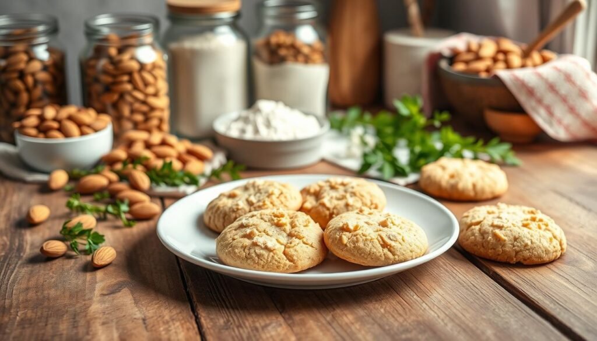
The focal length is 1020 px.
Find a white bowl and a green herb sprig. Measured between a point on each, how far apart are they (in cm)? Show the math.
White bowl: pixel (271, 148), depth ~ 104.4 cm
Green herb sprig: pixel (416, 139), depth ~ 106.3 cm
Difference across the image ~ 15.0 cm
Depth difference = 106.3 - 104.4 = 1.9 cm
Distance = sqrt(difference across the image**2 + depth difference**2) = sqrt(15.0**2 + 1.9**2) = 15.1 cm
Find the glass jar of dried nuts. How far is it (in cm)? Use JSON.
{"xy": [126, 71], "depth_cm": 105.1}
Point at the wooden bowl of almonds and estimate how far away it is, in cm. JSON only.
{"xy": [480, 79], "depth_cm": 108.8}
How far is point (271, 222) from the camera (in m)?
0.825
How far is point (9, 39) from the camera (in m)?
1.035
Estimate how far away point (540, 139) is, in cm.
113.4
